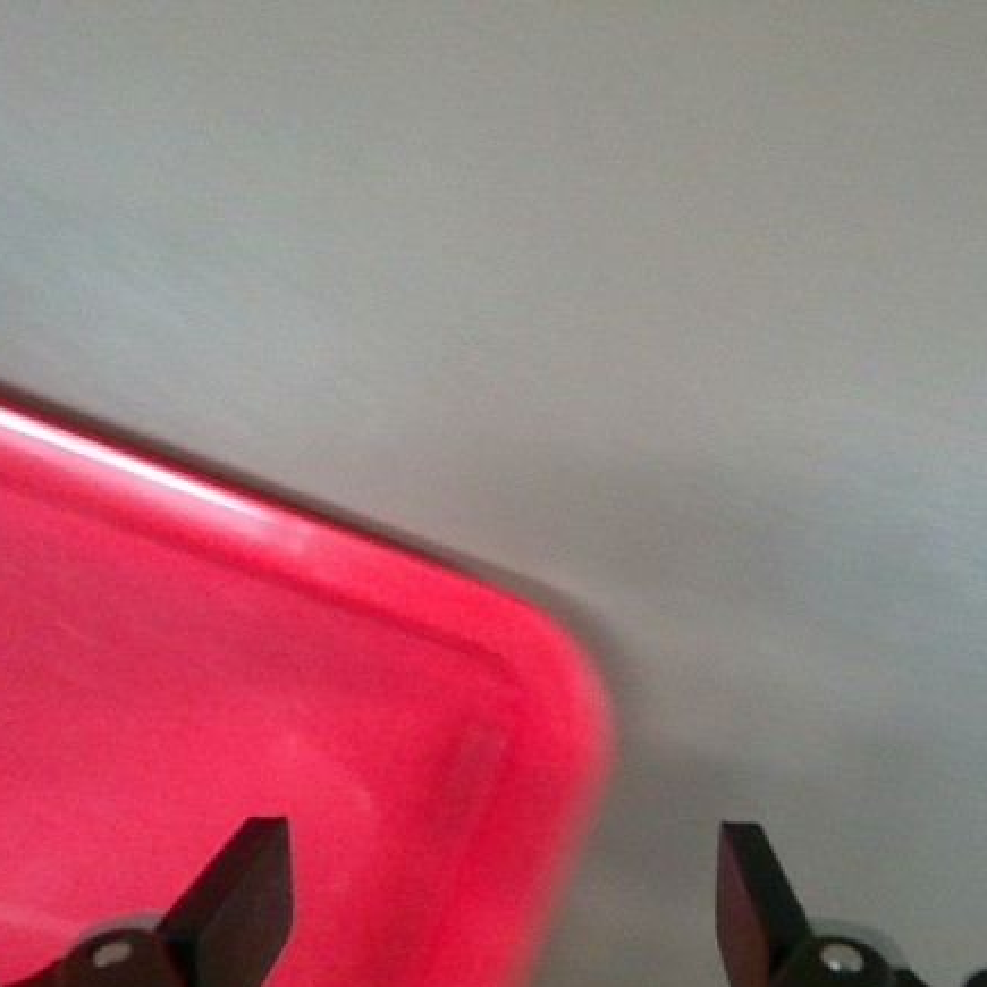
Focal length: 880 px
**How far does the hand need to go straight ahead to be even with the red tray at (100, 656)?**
about 65 mm

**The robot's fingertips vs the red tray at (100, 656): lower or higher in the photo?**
lower

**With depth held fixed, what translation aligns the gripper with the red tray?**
108 mm to the left; 30 mm up

